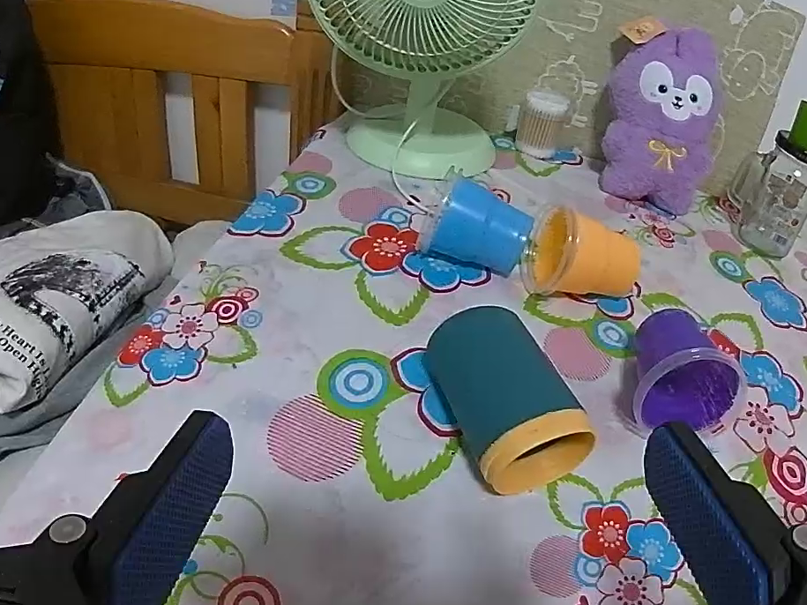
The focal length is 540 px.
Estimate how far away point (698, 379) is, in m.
0.352
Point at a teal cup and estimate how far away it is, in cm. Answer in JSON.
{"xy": [505, 399], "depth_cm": 28.2}
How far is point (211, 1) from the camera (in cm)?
65.6
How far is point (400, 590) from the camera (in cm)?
23.5
